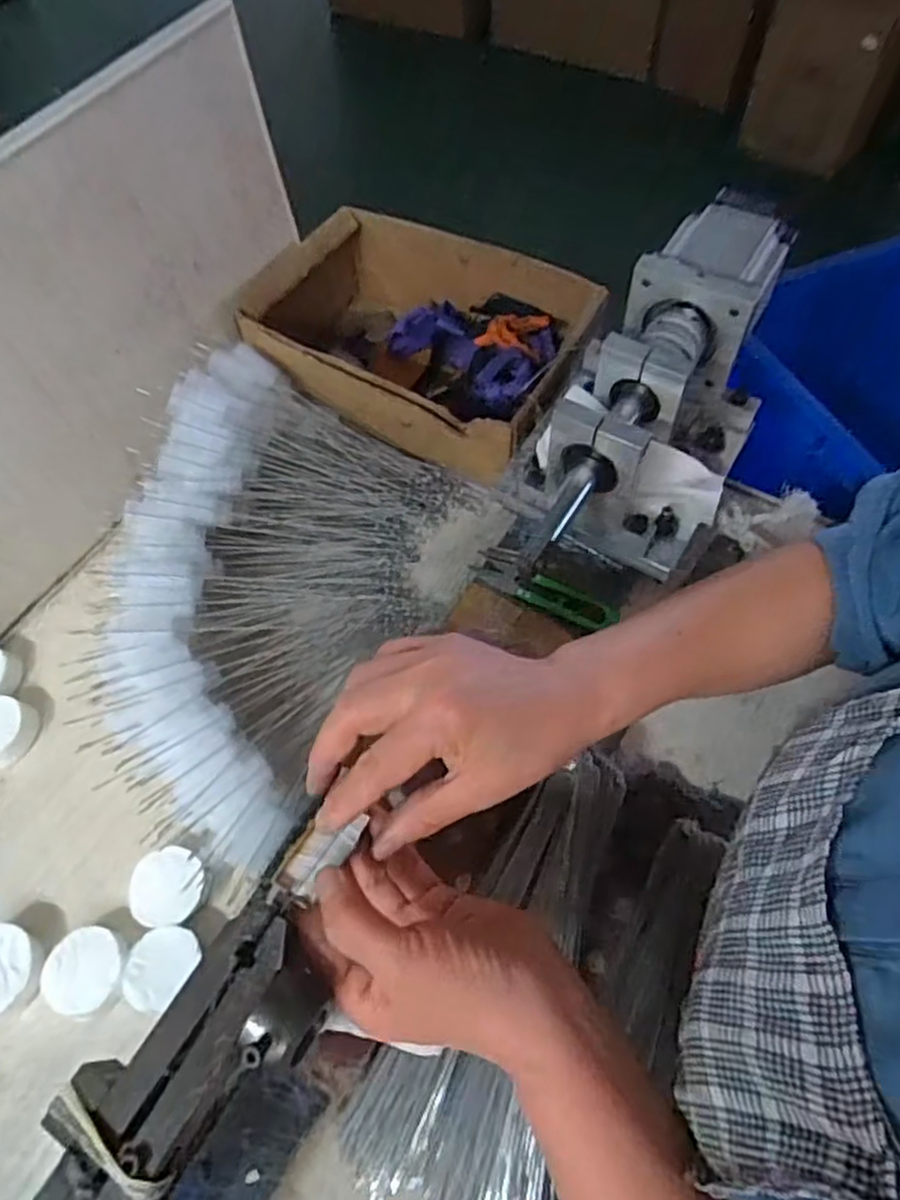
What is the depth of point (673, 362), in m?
0.462
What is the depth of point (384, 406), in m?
0.605
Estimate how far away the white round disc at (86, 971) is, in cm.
44.6
